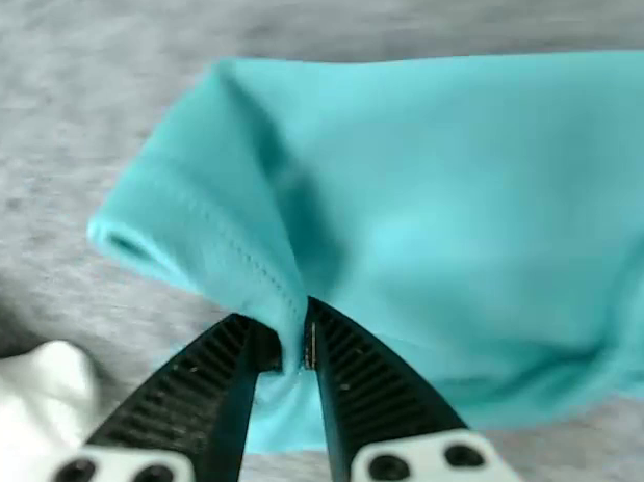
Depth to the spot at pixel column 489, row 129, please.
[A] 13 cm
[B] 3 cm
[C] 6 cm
[A]
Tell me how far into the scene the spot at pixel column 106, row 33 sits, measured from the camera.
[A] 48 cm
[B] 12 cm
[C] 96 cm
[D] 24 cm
[B]
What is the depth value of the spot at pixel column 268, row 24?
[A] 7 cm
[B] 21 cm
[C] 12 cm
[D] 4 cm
[C]
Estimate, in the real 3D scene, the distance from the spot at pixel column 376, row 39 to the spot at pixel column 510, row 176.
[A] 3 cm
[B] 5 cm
[B]
